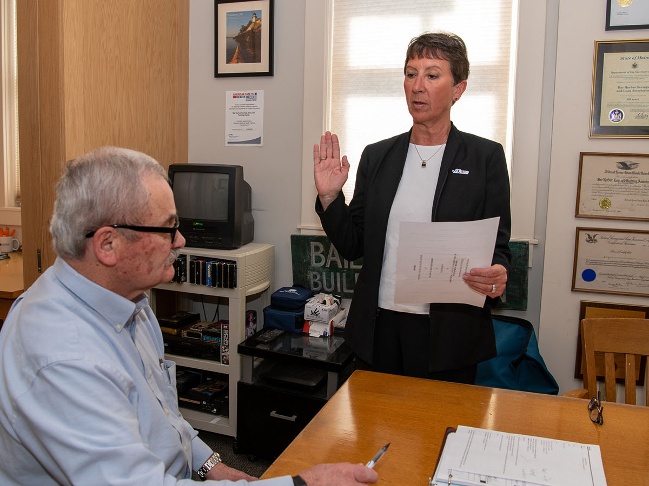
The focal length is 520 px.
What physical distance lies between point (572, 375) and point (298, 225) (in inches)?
62.4

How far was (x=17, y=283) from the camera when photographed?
94.9 inches

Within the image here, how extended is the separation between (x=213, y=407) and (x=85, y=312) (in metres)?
1.95

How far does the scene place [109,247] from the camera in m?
0.96

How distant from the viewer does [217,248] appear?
272cm

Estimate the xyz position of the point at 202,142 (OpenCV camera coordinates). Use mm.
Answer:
(-736, -605, 3106)

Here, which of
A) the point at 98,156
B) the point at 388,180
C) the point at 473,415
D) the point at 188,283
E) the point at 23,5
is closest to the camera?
the point at 98,156

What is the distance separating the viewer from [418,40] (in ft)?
5.78

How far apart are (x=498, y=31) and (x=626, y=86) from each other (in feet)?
2.08

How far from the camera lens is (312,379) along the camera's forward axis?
2.47 metres

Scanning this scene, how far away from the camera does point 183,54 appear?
3066 millimetres

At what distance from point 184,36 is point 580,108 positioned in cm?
220

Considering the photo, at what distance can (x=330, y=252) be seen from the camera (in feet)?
9.34

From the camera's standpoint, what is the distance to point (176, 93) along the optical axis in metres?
3.05

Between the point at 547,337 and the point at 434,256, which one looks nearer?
the point at 434,256

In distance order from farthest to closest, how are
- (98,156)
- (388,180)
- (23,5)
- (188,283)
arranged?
(188,283)
(23,5)
(388,180)
(98,156)

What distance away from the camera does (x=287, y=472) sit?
1001 mm

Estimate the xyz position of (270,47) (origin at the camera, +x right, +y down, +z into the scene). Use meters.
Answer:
(-0.31, -1.10, 2.90)

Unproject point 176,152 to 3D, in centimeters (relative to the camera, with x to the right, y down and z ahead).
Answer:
(-89, -54, 309)

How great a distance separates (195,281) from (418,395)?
1.56m

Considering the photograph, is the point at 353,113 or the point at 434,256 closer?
the point at 434,256

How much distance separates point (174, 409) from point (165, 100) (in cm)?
222

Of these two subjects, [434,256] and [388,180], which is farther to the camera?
[388,180]
